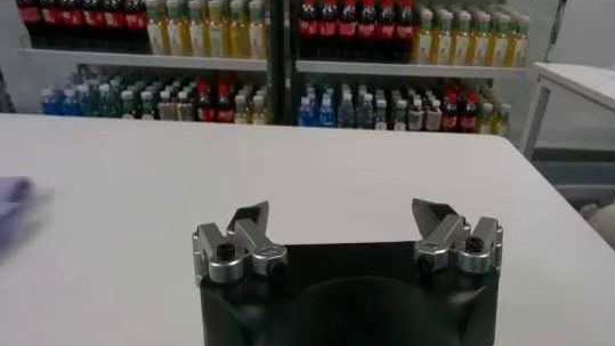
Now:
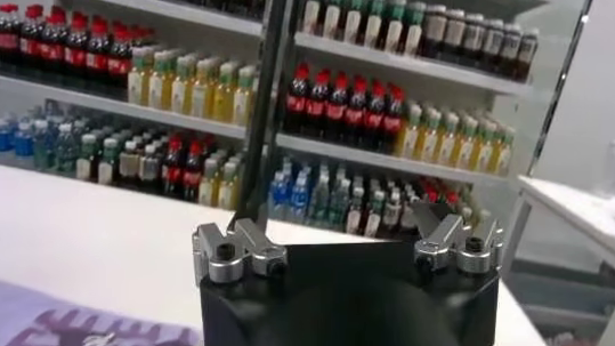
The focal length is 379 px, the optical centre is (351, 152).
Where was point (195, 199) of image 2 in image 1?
hidden
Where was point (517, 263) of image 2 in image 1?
[541, 151]
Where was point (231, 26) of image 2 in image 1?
out of view
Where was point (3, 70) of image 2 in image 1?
[35, 43]
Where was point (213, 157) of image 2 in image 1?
[241, 93]
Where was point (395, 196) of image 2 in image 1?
[417, 103]
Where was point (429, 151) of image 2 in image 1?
[445, 53]
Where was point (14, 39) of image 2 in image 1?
[36, 11]
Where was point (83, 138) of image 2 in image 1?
[122, 95]
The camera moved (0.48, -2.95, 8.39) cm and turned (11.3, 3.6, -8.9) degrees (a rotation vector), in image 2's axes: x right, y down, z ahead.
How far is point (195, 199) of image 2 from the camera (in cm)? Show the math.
In image 1: hidden, so can't triangulate
Estimated depth ~ 140.9 cm
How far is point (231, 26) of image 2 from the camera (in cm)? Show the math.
In image 1: out of view, so can't triangulate
Estimated depth ~ 126.6 cm
